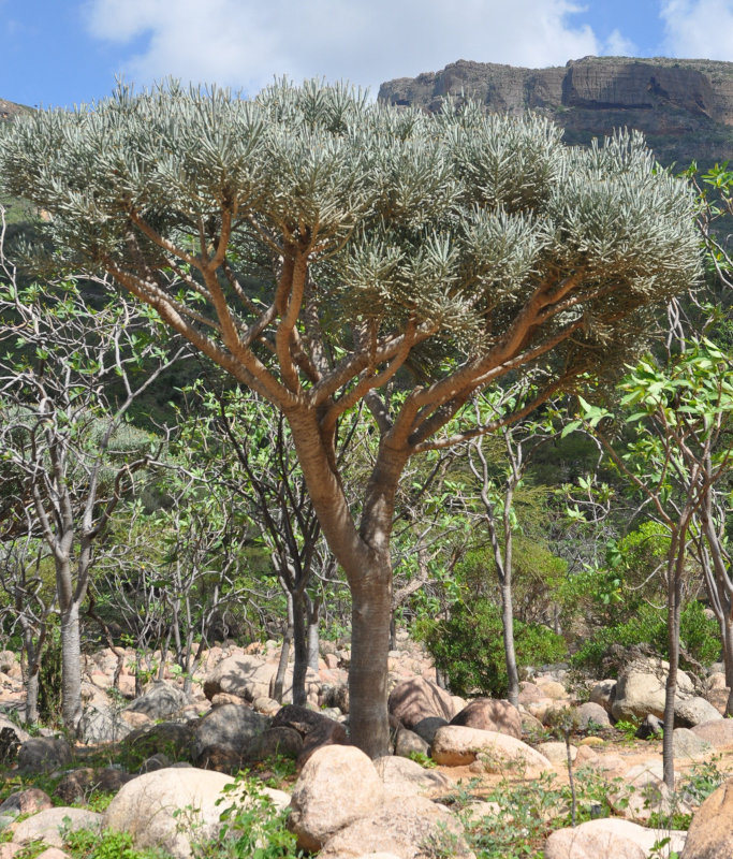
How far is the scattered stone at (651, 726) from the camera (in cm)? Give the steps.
Endpoints: (635, 732), (663, 732)
Actual size ≈ 30.5 cm
Apparent size = 663 - 635 = 28 px
Focal length ≈ 740 px
Depth = focal length * actual size / apparent size = 740 * 30.5 / 28 = 806.1 cm
